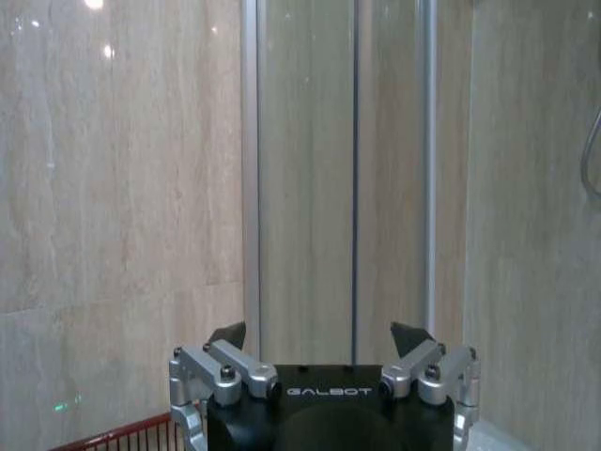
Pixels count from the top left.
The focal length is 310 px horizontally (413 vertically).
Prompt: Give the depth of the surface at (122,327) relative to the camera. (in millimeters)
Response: ~637 mm

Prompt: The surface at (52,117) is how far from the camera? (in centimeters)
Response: ~56 cm

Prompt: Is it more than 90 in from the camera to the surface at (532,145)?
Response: No

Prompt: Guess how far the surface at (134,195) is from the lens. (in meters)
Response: ~0.63 m

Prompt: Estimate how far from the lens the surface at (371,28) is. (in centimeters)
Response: ~39 cm

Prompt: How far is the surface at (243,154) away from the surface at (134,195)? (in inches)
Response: ~9 in

